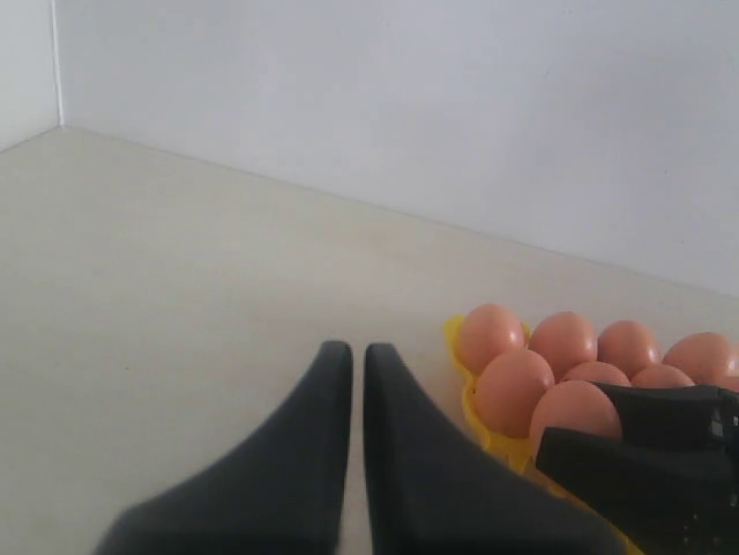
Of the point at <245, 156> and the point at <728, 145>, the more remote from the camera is the point at <245, 156>.
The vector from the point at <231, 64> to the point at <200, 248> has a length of 21 cm.
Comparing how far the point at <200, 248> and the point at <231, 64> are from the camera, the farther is the point at <231, 64>.
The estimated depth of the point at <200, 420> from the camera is 34 cm.
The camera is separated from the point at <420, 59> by 55 cm.
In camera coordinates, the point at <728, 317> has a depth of 56 cm.
